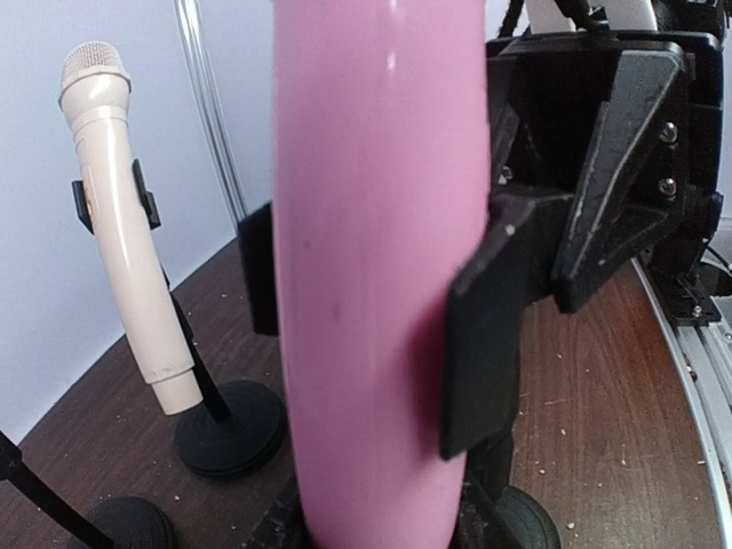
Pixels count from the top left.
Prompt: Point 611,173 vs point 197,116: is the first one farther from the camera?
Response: No.

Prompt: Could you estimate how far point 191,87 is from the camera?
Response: ~0.638 m.

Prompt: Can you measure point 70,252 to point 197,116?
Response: ~0.379 m.

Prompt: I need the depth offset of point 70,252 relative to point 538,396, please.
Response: ~0.140 m.

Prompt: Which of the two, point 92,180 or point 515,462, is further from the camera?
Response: Point 515,462.

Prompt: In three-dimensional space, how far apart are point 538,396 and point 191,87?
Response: ~0.781 m.

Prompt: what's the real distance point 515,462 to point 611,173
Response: ~0.236 m.

